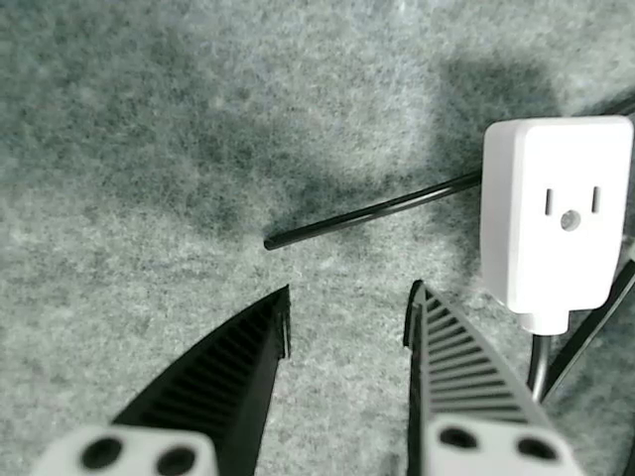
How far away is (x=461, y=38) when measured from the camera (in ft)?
0.393

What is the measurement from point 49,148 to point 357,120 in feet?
0.293

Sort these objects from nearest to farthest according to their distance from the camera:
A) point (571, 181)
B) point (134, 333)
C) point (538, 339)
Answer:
point (571, 181) < point (538, 339) < point (134, 333)

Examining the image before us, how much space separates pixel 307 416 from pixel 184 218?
8.4 cm

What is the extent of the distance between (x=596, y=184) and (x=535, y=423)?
0.063 metres

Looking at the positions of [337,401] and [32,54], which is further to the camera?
[337,401]

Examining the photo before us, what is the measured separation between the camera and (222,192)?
0.441 ft

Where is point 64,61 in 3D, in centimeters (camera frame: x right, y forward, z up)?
(-6.8, 12.2, 4.8)

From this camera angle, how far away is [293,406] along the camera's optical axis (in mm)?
161

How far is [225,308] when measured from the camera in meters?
0.148

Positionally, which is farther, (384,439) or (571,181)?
(384,439)

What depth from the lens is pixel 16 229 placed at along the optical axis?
0.138m

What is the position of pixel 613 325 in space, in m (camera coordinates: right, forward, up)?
(0.098, 0.149, -0.029)

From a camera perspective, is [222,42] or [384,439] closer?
[222,42]

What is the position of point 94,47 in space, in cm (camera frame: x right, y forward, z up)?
(-6.0, 12.1, 5.1)

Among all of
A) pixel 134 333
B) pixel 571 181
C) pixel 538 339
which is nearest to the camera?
pixel 571 181

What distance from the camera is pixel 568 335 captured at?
149mm

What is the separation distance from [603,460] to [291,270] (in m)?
0.143

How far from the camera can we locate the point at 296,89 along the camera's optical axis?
124 millimetres

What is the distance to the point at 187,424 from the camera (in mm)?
81

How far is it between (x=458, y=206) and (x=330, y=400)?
81 mm

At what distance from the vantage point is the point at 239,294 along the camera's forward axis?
0.146m

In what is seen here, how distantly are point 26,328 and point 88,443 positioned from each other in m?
0.098
